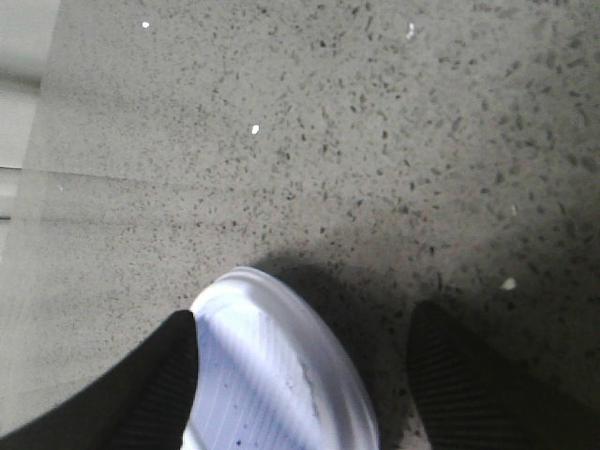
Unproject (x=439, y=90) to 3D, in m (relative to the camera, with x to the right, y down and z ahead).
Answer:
(0.038, -0.035, 0.130)

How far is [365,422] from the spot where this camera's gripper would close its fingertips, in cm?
3.3

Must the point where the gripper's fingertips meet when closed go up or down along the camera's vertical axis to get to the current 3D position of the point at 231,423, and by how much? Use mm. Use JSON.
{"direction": "down", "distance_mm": 39}

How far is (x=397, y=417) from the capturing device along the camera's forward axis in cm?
13.5

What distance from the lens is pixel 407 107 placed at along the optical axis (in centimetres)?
13.8

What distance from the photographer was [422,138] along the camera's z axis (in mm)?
133

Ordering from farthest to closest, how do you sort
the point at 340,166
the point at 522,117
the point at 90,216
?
the point at 90,216 > the point at 340,166 > the point at 522,117

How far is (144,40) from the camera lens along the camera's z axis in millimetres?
284

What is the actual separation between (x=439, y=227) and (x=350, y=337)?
0.048 meters

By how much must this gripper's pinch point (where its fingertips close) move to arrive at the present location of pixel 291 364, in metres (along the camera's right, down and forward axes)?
(-0.005, 0.016, 0.030)

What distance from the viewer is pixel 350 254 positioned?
0.498 feet

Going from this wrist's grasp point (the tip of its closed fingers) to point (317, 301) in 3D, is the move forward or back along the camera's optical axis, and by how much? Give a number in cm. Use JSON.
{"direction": "forward", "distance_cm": 4.5}

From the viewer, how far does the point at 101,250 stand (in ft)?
1.062

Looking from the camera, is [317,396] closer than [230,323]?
Yes

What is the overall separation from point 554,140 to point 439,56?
1.62 inches

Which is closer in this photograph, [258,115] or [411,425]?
[411,425]

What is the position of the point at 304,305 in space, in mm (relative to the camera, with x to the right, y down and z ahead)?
(0, 27, 139)

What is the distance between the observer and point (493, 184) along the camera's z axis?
0.384 feet

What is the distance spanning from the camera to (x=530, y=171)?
0.363 feet

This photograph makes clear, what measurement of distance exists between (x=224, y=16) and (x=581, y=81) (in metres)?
0.163

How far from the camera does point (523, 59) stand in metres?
0.113

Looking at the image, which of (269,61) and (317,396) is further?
(269,61)

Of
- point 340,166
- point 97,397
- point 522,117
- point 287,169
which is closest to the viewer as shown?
point 97,397

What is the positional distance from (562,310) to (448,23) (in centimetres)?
8.1

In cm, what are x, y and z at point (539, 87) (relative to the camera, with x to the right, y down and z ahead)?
(5.6, -3.0, 11.0)

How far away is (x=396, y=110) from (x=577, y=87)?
0.162 ft
